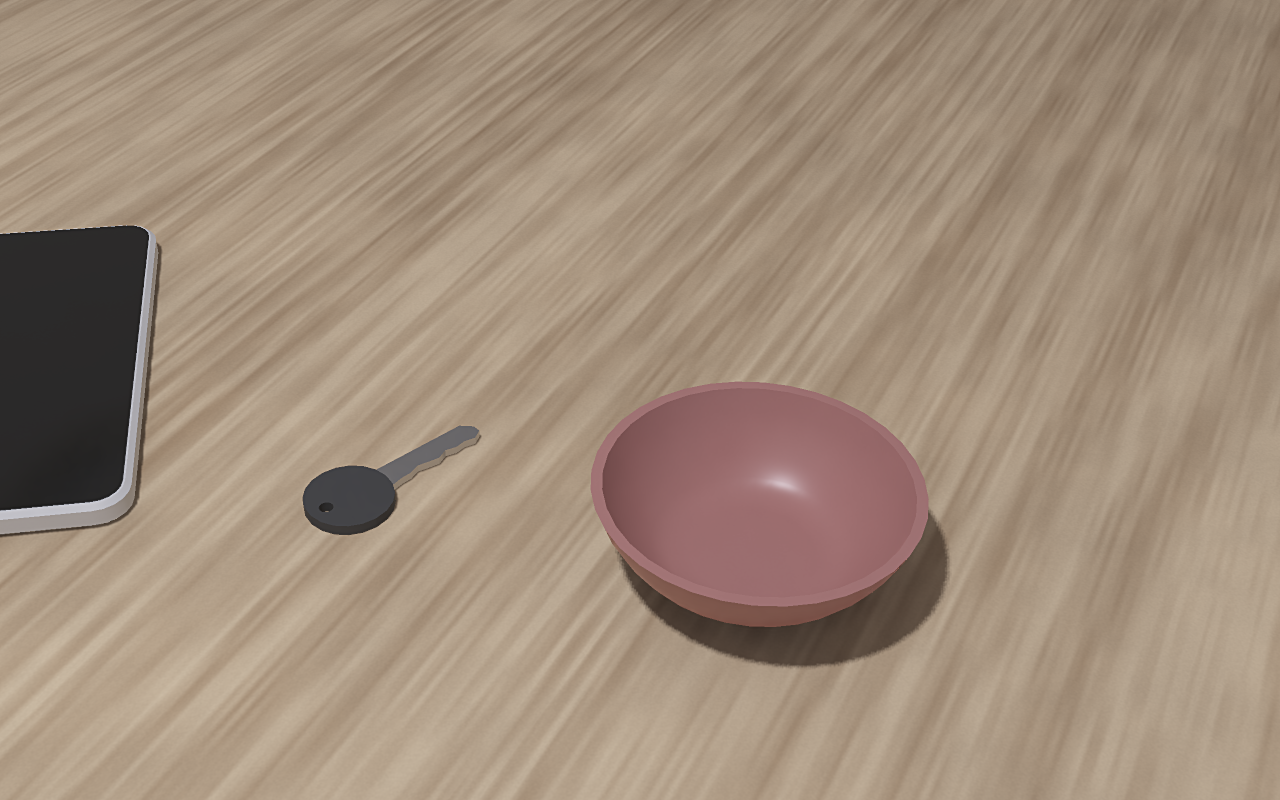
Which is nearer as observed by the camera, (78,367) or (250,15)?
(78,367)

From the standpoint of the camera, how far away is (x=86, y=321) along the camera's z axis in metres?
0.483

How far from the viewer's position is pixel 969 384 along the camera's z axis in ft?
1.598

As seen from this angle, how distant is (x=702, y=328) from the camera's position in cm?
50.6

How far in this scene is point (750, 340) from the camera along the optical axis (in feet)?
1.645

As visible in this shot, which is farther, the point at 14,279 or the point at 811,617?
the point at 14,279

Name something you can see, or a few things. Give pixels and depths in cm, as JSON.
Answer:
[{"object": "key", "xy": [372, 488], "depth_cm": 43.4}]

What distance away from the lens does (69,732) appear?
0.368 meters

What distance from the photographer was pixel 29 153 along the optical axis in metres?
0.579

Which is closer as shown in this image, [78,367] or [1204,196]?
[78,367]

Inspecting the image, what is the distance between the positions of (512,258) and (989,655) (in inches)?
8.74

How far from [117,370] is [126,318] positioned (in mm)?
27

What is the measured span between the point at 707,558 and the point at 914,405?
9.9 cm

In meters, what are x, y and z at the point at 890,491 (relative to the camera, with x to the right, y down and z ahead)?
(0.067, 0.024, 0.416)

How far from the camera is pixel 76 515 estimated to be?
16.46 inches

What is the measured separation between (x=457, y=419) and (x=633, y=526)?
7.9 centimetres

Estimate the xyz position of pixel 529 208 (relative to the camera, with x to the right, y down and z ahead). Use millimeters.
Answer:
(-40, -69, 560)

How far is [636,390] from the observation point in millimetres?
479
